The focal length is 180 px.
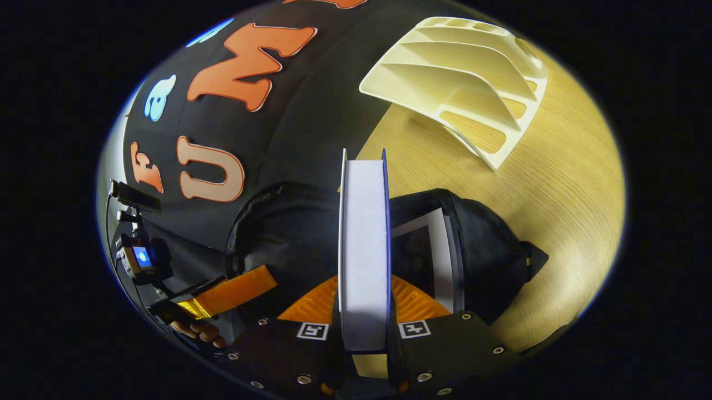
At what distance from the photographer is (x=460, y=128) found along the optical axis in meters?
0.255

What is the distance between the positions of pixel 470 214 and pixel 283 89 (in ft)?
1.813

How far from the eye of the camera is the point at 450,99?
0.914ft

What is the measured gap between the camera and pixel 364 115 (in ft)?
1.727

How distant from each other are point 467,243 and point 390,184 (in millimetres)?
274

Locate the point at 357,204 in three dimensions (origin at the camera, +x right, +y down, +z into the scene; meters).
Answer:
(0.000, -0.001, 0.117)

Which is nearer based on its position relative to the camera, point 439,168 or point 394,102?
point 394,102

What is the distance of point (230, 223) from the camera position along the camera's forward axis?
2.187 feet

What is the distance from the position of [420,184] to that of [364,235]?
0.263 metres

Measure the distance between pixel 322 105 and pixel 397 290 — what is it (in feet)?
1.818

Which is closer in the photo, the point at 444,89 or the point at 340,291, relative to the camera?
the point at 340,291

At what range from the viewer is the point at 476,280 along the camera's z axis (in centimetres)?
15.4

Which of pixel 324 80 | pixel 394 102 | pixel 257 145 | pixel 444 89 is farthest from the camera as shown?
pixel 257 145

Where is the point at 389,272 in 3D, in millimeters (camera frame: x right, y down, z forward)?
(19, 46, 99)

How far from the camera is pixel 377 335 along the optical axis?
0.084m

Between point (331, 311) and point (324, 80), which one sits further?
point (324, 80)

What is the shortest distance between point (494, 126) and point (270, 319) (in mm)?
349

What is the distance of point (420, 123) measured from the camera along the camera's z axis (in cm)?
36.8

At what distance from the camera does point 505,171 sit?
17.5cm

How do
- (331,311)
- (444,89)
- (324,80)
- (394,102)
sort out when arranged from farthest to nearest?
(324,80)
(444,89)
(394,102)
(331,311)

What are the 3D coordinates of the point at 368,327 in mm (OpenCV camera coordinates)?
(7, 87, 86)

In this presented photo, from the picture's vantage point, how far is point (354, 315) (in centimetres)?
9.0

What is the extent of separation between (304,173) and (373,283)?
1.972ft
